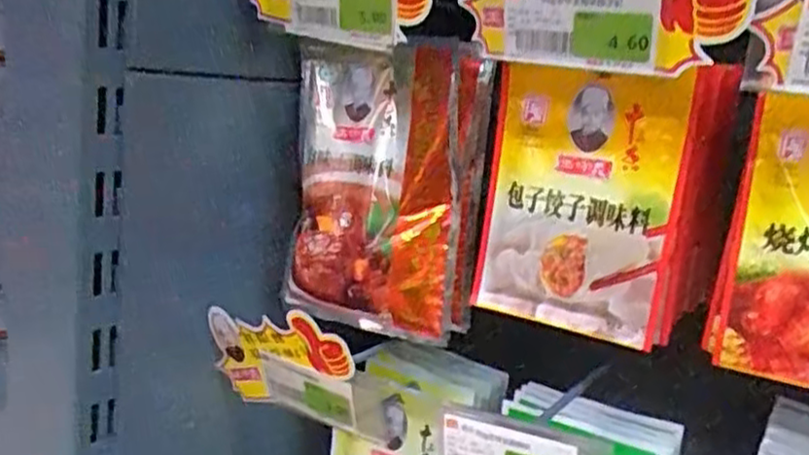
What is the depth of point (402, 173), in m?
0.488
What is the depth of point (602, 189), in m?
0.443
